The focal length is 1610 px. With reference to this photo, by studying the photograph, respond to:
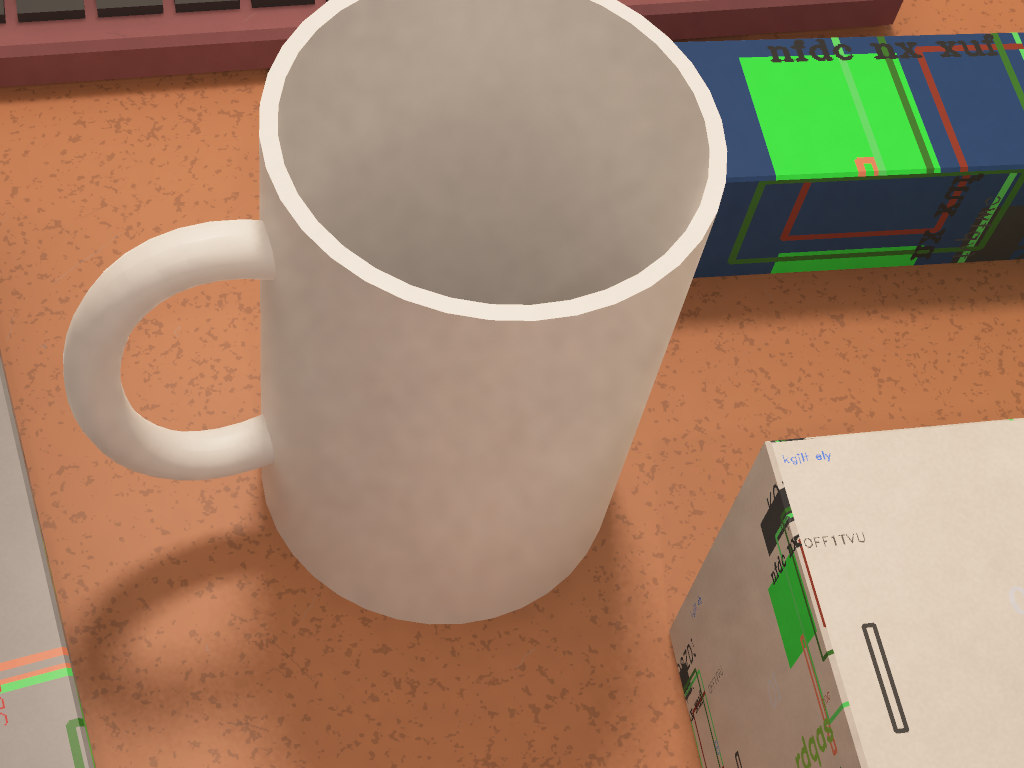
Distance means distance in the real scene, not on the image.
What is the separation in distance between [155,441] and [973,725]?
15.7 centimetres

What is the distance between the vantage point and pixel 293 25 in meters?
0.407

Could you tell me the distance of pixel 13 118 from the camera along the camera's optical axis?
0.398 m

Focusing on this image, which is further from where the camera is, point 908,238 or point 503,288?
point 908,238

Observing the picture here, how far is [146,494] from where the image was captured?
0.347 meters

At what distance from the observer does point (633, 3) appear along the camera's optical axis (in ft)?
1.401

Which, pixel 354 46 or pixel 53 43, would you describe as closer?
pixel 354 46

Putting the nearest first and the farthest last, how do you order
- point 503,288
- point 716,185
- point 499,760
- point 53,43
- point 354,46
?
point 716,185 → point 354,46 → point 499,760 → point 503,288 → point 53,43

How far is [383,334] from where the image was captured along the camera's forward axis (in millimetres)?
256

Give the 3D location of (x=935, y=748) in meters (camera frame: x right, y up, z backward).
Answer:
(0.066, -0.056, -0.250)

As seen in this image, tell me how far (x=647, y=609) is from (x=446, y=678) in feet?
0.153

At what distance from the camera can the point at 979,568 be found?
26.9 centimetres

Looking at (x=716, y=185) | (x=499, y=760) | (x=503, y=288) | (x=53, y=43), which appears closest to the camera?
(x=716, y=185)

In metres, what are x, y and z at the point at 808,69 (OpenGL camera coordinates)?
(0.071, 0.075, -0.388)

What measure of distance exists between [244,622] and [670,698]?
90mm

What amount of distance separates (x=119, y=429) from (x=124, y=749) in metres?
0.066

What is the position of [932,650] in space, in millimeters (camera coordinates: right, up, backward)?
(68, -43, -259)

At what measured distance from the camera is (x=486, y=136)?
12.66 inches

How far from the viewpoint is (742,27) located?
0.440 meters

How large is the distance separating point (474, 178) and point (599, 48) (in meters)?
0.050

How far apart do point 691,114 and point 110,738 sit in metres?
0.164

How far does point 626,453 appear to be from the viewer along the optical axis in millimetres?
324
